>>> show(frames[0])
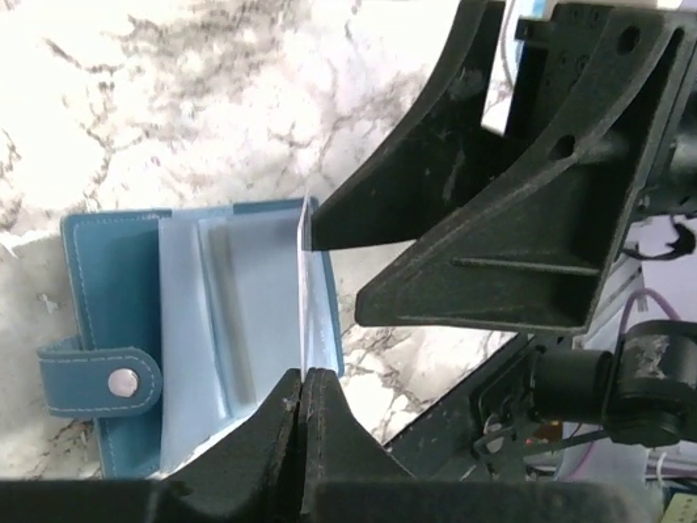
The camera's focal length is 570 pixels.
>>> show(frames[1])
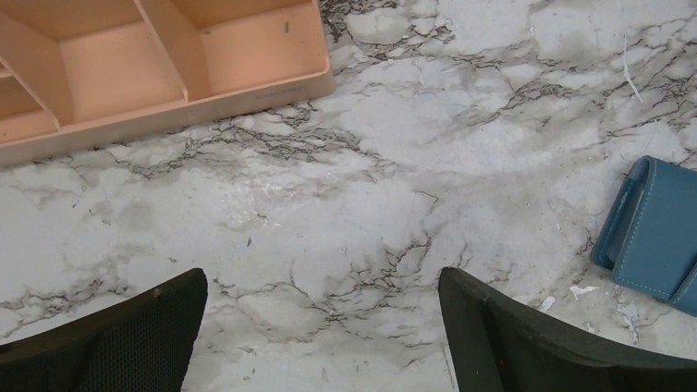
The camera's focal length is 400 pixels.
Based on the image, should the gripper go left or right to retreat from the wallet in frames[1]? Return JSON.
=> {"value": "left"}
